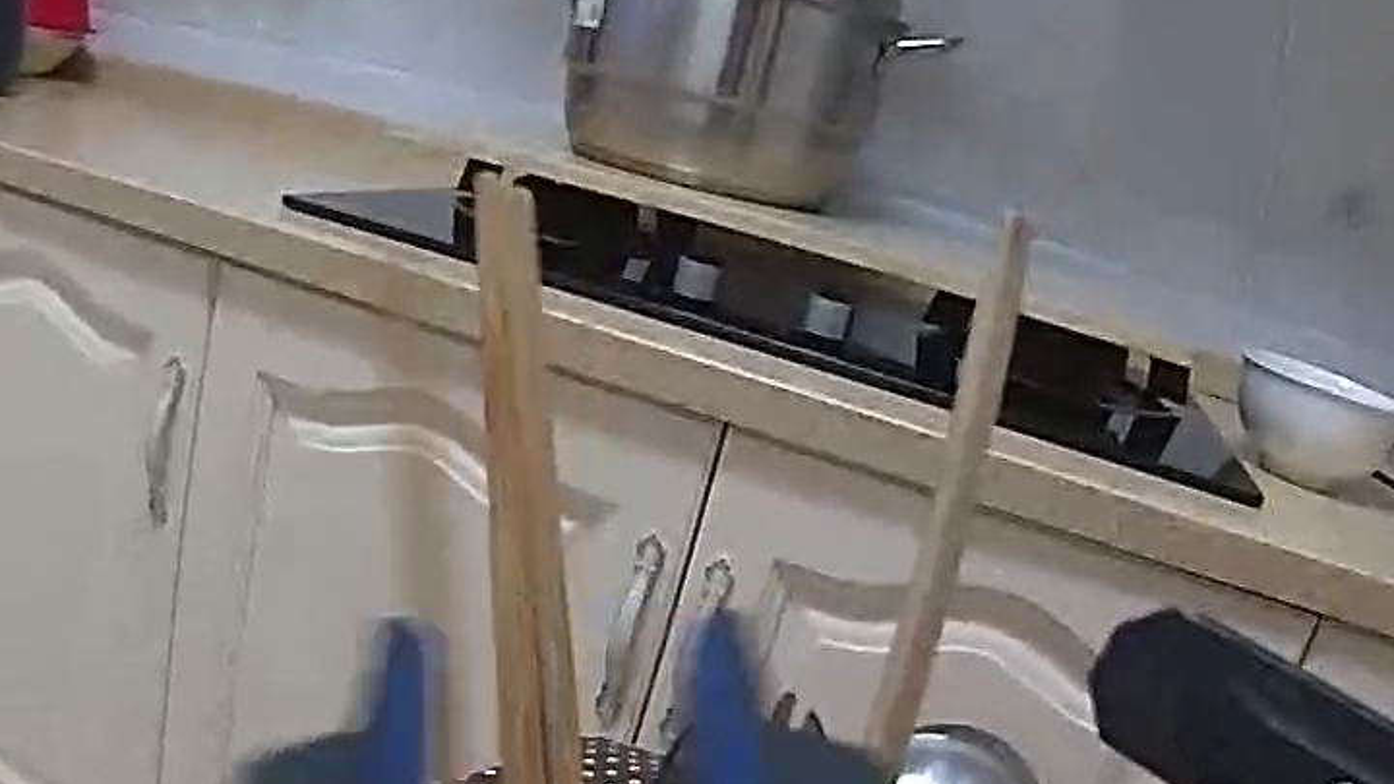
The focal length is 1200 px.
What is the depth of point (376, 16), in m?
1.433
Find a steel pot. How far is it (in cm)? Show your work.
Location: (730, 41)
Opposite edges: (566, 80), (898, 11)
Size in the image = sqrt((898 - 566)^2 + (80 - 11)^2) = 339 px
True size: about 28.4 cm
Depth = focal length * true size / size in the image = 1200 * 28.4 / 339 = 100.5 cm
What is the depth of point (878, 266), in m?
0.832
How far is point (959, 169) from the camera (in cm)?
119.4
